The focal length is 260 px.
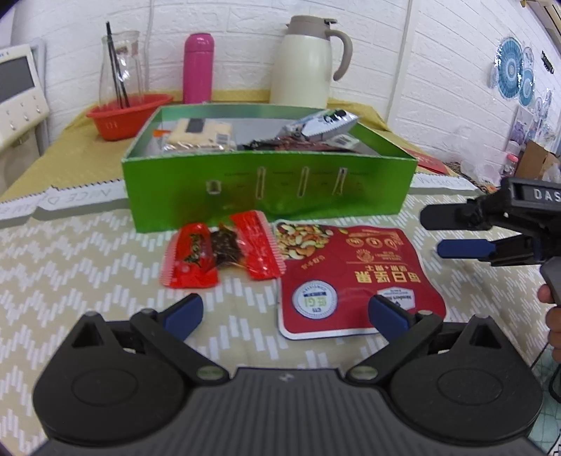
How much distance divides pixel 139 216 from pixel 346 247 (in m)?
0.171

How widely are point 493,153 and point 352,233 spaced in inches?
49.00

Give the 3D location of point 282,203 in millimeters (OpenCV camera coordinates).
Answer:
(-6, -26, 228)

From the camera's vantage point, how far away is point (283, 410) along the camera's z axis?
0.047 meters

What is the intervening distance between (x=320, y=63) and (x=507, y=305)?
0.523 m

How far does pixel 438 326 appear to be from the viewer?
7.9 cm

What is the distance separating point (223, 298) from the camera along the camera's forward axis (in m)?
0.166

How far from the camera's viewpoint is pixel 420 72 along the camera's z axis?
0.629 meters

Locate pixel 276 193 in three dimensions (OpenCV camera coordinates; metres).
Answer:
(-0.011, -0.033, 0.219)

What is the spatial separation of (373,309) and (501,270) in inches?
8.93

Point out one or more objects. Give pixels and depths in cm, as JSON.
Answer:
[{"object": "open green cardboard box", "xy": [267, 196], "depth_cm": 21.9}, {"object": "cream thermos jug", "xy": [303, 63], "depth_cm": 45.1}, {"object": "red plastic basket", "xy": [130, 116], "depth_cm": 35.5}, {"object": "white brick wall", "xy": [438, 70], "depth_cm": 63.2}, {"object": "dark filling", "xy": [221, 256], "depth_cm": 18.1}, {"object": "pink bottle", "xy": [198, 68], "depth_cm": 42.0}]

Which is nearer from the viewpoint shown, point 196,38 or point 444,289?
point 444,289

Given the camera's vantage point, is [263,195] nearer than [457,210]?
No

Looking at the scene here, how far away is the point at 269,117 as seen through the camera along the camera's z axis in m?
0.370

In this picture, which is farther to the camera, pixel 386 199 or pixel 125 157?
pixel 386 199

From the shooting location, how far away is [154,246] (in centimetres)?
19.3

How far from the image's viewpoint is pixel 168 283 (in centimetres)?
16.4

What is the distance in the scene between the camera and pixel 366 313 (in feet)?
0.518
